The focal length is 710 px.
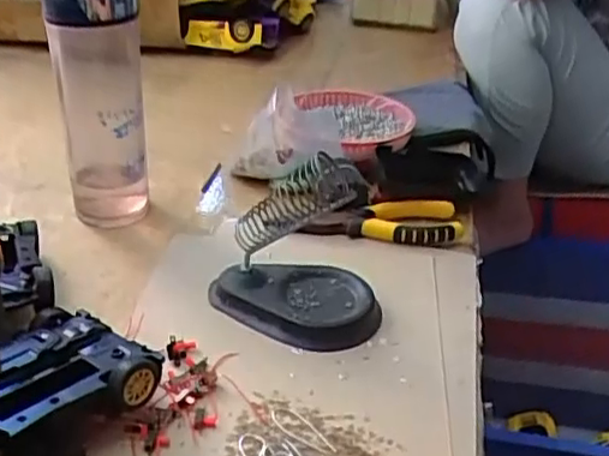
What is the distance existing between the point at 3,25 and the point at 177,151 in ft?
1.315

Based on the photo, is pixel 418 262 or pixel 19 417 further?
pixel 418 262

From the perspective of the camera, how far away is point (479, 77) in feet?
2.964

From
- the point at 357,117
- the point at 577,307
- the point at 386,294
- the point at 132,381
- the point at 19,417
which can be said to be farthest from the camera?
the point at 577,307

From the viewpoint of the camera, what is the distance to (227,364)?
441mm

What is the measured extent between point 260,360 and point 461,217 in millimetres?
253

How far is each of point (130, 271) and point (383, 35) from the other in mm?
620

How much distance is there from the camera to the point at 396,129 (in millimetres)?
718

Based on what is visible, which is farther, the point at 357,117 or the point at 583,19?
the point at 583,19

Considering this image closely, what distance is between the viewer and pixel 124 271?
53.4 centimetres

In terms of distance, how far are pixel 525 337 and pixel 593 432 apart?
25.4cm

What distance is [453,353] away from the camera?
0.466 metres

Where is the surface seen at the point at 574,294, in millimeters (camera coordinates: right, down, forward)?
(476, 117, 1261)

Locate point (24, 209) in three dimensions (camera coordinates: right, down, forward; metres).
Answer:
(-0.244, -0.016, 0.616)

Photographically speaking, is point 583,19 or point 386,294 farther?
point 583,19

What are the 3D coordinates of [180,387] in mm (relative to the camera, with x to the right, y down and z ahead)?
(-74, 95, 421)

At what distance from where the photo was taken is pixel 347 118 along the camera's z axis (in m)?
0.717

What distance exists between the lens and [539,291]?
1252 millimetres

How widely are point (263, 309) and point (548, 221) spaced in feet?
2.684

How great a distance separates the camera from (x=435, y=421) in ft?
1.348

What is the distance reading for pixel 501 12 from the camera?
2.918 ft

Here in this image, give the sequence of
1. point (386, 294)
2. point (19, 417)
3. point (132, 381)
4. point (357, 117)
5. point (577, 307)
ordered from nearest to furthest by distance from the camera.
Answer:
1. point (19, 417)
2. point (132, 381)
3. point (386, 294)
4. point (357, 117)
5. point (577, 307)

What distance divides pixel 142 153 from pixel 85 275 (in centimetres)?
11.5
